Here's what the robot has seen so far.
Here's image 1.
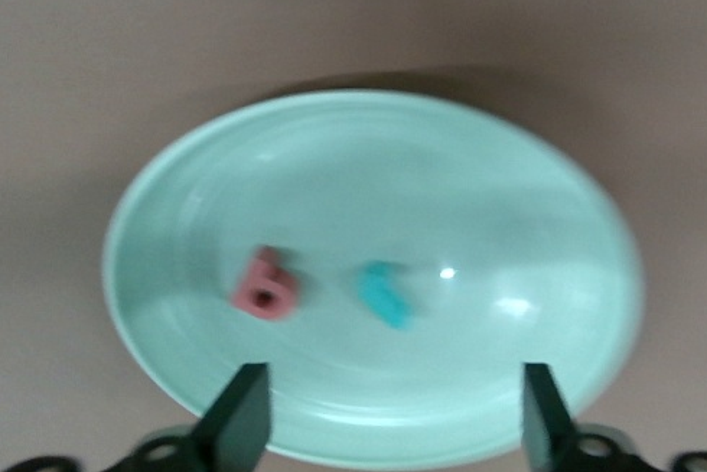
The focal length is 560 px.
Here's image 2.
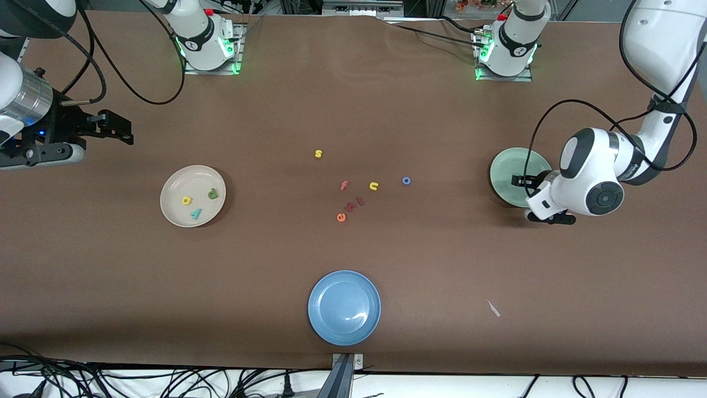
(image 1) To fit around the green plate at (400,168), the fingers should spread 218 millimetres.
